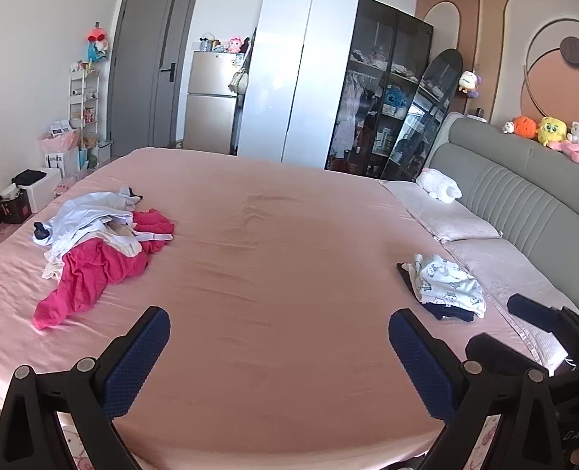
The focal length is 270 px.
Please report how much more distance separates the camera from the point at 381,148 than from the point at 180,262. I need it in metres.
1.70
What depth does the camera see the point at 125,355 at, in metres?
0.07
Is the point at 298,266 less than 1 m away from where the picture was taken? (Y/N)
Y
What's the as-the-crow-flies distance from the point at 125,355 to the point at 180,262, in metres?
0.54
